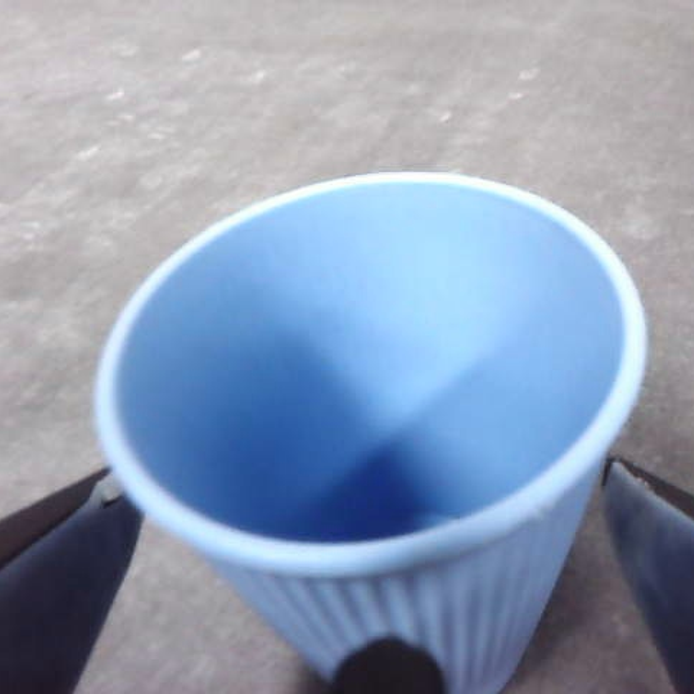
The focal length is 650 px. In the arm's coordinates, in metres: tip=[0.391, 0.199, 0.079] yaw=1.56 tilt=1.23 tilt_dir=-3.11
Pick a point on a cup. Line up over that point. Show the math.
Cup: at (369, 389)
Where the gripper would land: (399, 616)
Offset right in the image ~ -0.002 m
Offset up in the image ~ 0.027 m
Image right, in the arm's axes = (cos(yaw), sin(yaw)) = (cos(1.56), sin(1.56)) = (0.011, 1.000)
Image up, in the arm's axes = (-sin(yaw), cos(yaw)) = (-1.000, 0.011)
Move = offset right * image right + offset up * image up = -0.002 * (0.011, 1.000) + 0.027 * (-1.000, 0.011) = (-0.027, -0.002) m
New position = tip + move = (0.391, 0.199) + (-0.027, -0.002) = (0.364, 0.197) m
Distance to move = sqrt((-0.027)**2 + (-0.002)**2) = 0.027 m
Lined up already (within 0.02 m)? 0.027 >= 0.02, so no
